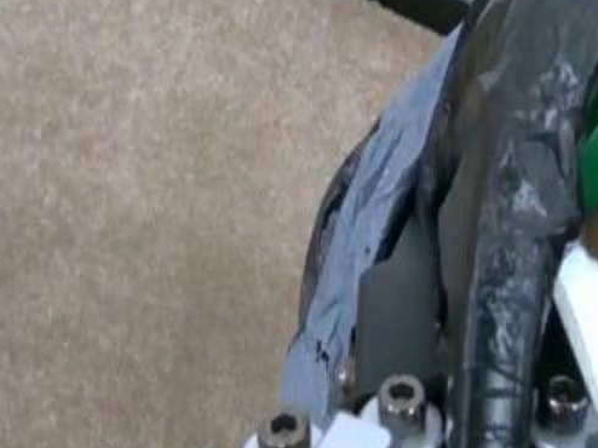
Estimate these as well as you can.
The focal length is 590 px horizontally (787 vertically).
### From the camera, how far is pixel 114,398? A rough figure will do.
45 centimetres.

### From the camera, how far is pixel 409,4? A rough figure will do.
70 centimetres.

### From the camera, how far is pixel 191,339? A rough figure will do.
49 centimetres.

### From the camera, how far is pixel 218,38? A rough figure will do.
61 centimetres.

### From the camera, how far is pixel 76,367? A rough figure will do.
45 centimetres.

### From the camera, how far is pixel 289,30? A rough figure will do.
65 centimetres.

